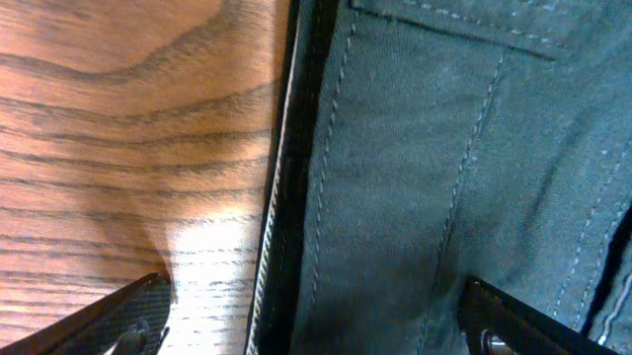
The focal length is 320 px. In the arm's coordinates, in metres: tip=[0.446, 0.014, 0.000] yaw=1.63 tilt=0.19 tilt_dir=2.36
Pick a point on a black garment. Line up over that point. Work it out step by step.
Black garment: pixel (459, 97)
Going straight down, the gripper lands at: (312, 281)
Error right in the image ≈ 0.042 m
Error up in the image ≈ 0.056 m
Image right, in the arm's axes = (cos(yaw), sin(yaw)) = (cos(1.63), sin(1.63)) = (-0.059, 0.998)
Image up, in the arm's axes = (-sin(yaw), cos(yaw)) = (-0.998, -0.059)
Move = error right × image right + error up × image up = 0.042 × (-0.059, 0.998) + 0.056 × (-0.998, -0.059) = (-0.058, 0.039) m
Goal = tip + move = (0.446, 0.014) + (-0.058, 0.039) = (0.388, 0.053) m
Distance to move = √((-0.058)² + 0.039²) = 0.070 m
Lined up to begin with (within 0.02 m)? 0.070 ≥ 0.02, so no
